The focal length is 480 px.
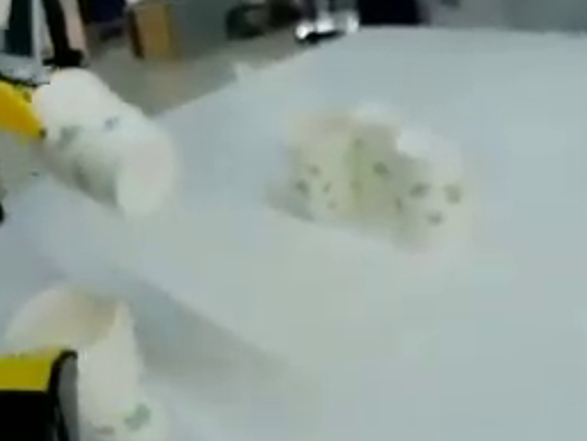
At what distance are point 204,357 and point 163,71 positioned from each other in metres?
5.184

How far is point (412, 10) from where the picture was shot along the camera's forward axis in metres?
4.147

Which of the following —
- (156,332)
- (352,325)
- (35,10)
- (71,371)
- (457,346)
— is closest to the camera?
(71,371)

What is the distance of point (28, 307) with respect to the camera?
255 mm

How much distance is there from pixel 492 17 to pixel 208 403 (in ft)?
3.602

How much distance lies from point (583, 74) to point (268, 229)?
1.984 feet

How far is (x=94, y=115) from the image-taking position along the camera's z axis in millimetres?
245

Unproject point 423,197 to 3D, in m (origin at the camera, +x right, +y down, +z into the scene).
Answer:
(0.102, -0.017, 0.372)

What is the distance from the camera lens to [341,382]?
0.972ft

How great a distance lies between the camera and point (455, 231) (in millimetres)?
395

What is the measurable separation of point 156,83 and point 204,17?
116.0cm

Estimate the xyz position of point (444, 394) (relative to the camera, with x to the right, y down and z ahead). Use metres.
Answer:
(0.087, 0.107, 0.270)

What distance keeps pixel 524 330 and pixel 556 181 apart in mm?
212

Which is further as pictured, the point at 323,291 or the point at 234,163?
the point at 234,163

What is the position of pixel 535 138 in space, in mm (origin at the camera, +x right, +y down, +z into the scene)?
(289, -93, 524)

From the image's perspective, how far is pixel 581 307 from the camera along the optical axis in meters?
0.295

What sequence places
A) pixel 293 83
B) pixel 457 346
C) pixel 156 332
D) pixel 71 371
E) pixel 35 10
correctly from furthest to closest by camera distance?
pixel 293 83 > pixel 35 10 > pixel 156 332 > pixel 457 346 > pixel 71 371

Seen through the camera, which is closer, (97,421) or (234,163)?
(97,421)

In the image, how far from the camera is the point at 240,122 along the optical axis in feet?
2.491

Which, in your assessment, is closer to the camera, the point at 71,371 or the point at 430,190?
the point at 71,371

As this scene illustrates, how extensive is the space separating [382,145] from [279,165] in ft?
0.625

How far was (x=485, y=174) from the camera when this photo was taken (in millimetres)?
478

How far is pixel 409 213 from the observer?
386mm
